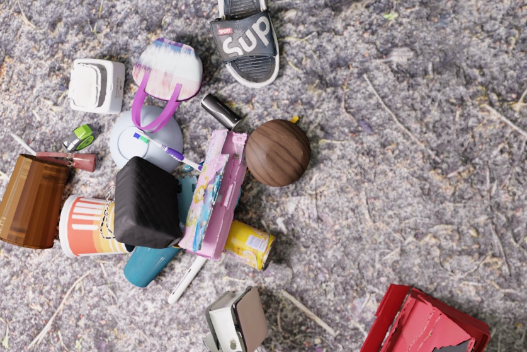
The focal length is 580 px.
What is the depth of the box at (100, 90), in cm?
113.3
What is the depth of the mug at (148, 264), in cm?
111.3
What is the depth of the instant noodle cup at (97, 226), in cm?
113.0
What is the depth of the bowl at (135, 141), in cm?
111.0
